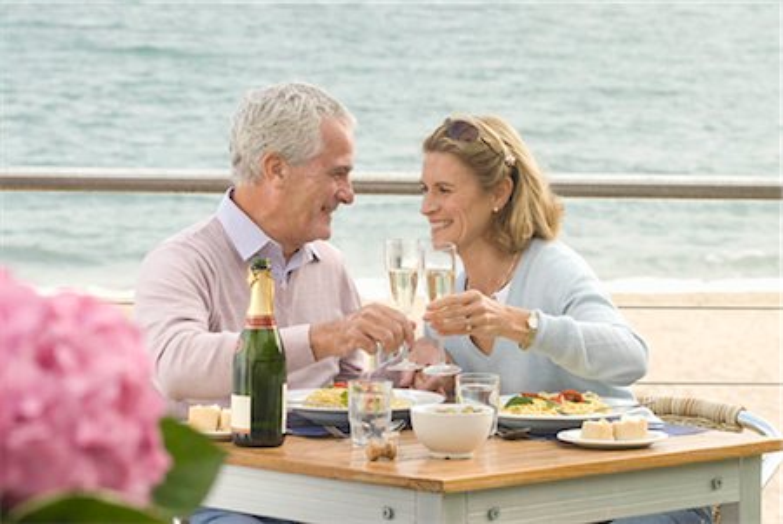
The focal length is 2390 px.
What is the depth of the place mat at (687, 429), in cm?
395.7
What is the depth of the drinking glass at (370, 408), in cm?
352.8
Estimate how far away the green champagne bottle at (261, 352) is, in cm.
356.5
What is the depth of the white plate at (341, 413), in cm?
392.2
